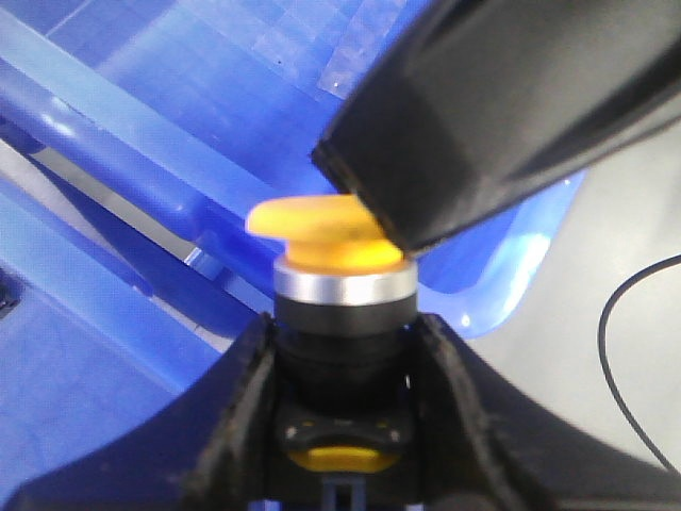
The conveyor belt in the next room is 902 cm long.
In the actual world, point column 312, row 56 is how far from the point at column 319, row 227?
13.2 inches
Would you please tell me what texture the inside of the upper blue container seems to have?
A fine grid-like texture
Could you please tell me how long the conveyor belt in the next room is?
The conveyor belt in the next room is 902 cm long.
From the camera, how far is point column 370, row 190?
3.7 inches
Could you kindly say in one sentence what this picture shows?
It shows a close-up of black gripper parts around a yellow-orange piece, above blue plastic containers on a pale surface.
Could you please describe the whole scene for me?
Black gripper parts reach into view from the top right and the bottom, with a yellow-orange piece and a silvery band between them. Behind them are shiny blue plastic trays or bins on a pale grey surface. A thin dark cable curves along the right side.
